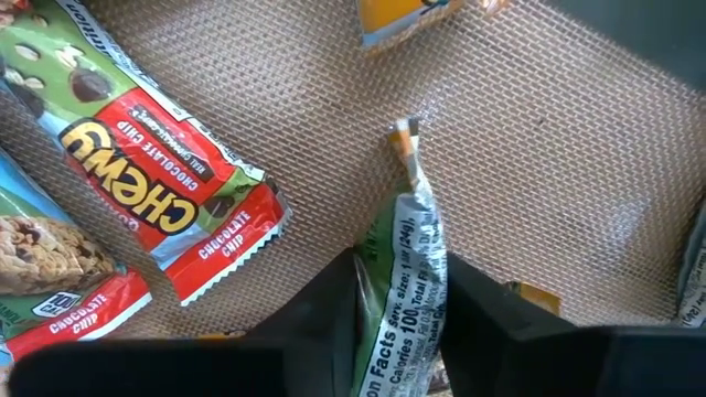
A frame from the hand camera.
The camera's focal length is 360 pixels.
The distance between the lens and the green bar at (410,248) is 83 millimeters.
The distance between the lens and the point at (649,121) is 110 millimeters.
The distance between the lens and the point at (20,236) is 97 millimeters.
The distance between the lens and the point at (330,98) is 107 millimeters.
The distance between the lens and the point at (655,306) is 129 millimeters.
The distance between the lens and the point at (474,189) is 116 millimeters.
